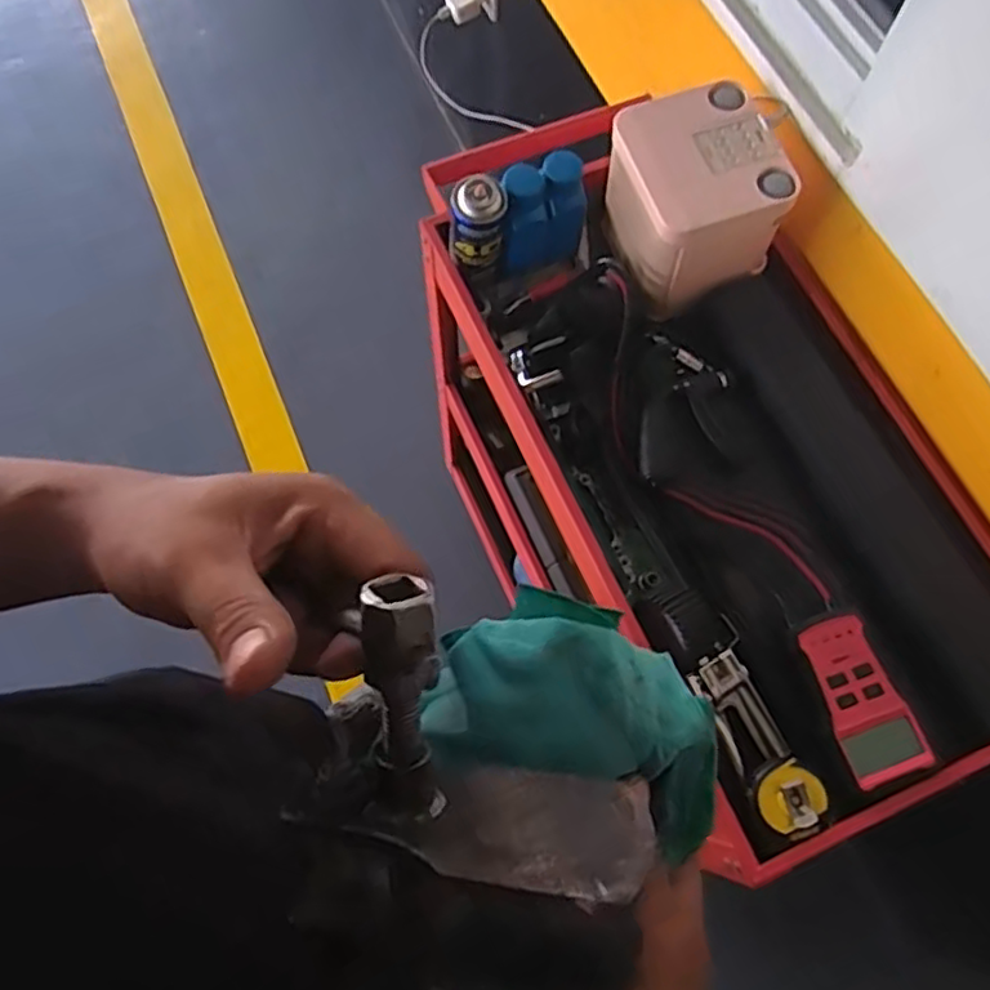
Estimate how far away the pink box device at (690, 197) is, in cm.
77.5
